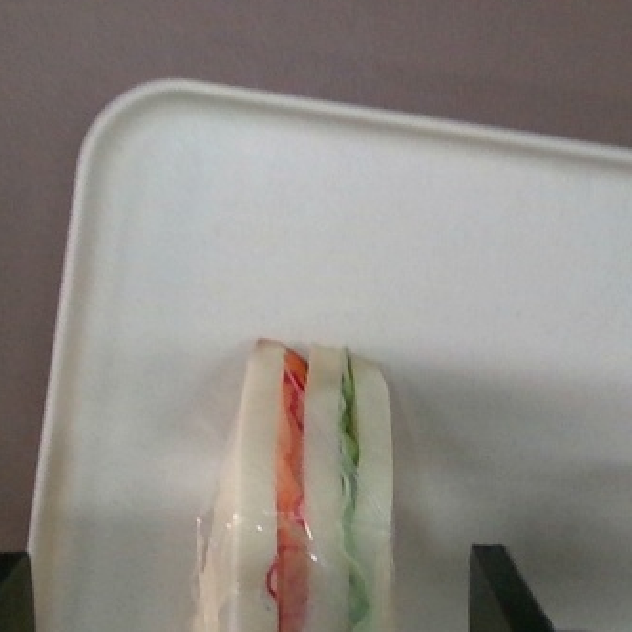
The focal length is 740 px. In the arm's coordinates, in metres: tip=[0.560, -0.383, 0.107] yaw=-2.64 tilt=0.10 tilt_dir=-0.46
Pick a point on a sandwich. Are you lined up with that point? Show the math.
Sandwich: pixel (300, 566)
Where the gripper would land: (265, 464)
Offset right in the image: about 0.009 m
Offset up in the image: about -0.022 m
Image right, in the arm's axes = (cos(yaw), sin(yaw)) = (cos(-2.64), sin(-2.64)) = (-0.877, -0.481)
Image up, in the arm's axes = (-sin(yaw), cos(yaw)) = (0.481, -0.877)
Move = offset right * image right + offset up * image up = 0.009 * (-0.877, -0.481) + (-0.022) * (0.481, -0.877) = (-0.018, 0.015) m
Goal = tip + move = (0.560, -0.383) + (-0.018, 0.015) = (0.542, -0.368) m
Length of the move = sqrt((-0.018)^2 + 0.015^2) = 0.023 m
Lined up (within 0.02 m)? 0.023 >= 0.02, so no
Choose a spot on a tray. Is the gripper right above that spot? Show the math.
Tray: pixel (545, 298)
Where the gripper would land: (265, 464)
Offset right in the image: about 0.090 m
Offset up in the image: about 0.040 m
Image right, in the arm's axes = (cos(yaw), sin(yaw)) = (cos(-2.64), sin(-2.64)) = (-0.877, -0.481)
Image up, in the arm's axes = (-sin(yaw), cos(yaw)) = (0.481, -0.877)
Move = offset right * image right + offset up * image up = 0.090 * (-0.877, -0.481) + 0.040 * (0.481, -0.877) = (-0.060, -0.078) m
Goal = tip + move = (0.560, -0.383) + (-0.060, -0.078) = (0.500, -0.461) m
Length of the move = sqrt((-0.060)^2 + (-0.078)^2) = 0.098 m
Lined up (within 0.02 m)? 0.098 >= 0.02, so no
